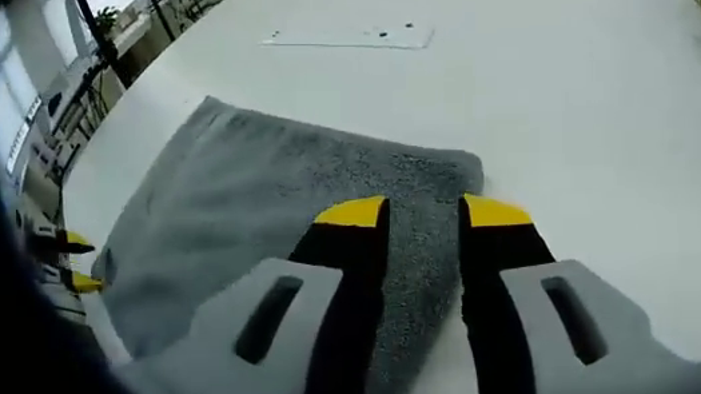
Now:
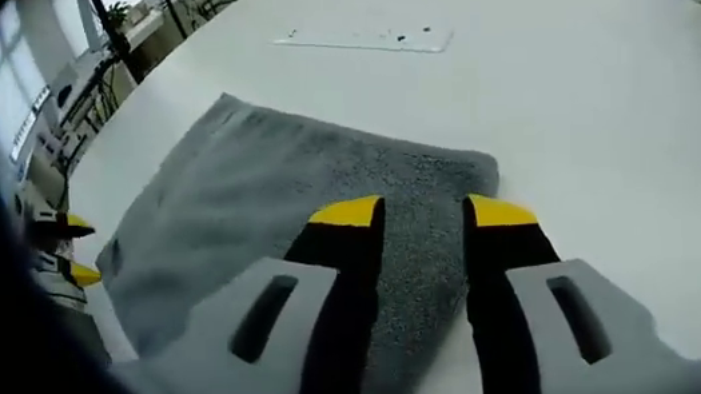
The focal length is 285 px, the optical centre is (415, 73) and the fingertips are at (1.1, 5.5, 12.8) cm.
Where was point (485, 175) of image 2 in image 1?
[469, 175]
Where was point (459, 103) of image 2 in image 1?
[442, 101]
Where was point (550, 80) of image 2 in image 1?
[537, 75]
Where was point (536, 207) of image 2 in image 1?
[529, 207]
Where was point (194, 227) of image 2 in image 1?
[185, 232]
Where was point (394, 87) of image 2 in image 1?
[377, 85]
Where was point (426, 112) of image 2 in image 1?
[408, 111]
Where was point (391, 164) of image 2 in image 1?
[373, 166]
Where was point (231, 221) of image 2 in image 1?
[221, 225]
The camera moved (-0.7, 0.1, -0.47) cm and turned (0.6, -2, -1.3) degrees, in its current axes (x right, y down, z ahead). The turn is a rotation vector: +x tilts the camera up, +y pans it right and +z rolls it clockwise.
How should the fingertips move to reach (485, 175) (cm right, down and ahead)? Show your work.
Match in image 1: (469, 175)
Lens distortion: small
With the camera's turn undone = (469, 175) rotated by (-0.6, 2, 1.3) degrees = (477, 180)
Parallax in x = 477 - 485 = -8 px, too small to triangulate
Depth ≈ 18.2 cm
Right of the camera ≈ 4.8 cm
Down from the camera ≈ 7.0 cm
Offset = (right, down, depth) - fingertips = (4.8, 7.0, 18.2) - (1.1, 5.5, 12.8) = (3.7, 1.5, 5.4) cm
Between the fingers? no
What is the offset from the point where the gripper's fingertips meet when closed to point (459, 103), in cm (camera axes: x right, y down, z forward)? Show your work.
Match in image 1: (442, 101)
Lens distortion: small
With the camera's turn undone = (442, 101) rotated by (-0.6, 2, 1.3) degrees = (451, 105)
Parallax in x = 451 - 459 = -8 px, too small to triangulate
Depth ≈ 24.7 cm
Right of the camera = (x - centre x) * depth / focal length = (459 - 415) * 24.7 / 285 = 3.8 cm
Down from the camera = (y - centre y) * depth / focal length = (103 - 73) * 24.7 / 285 = 2.6 cm
Offset = (right, down, depth) - fingertips = (3.8, 2.6, 24.7) - (1.1, 5.5, 12.8) = (2.7, -2.9, 11.9) cm
Between the fingers? no
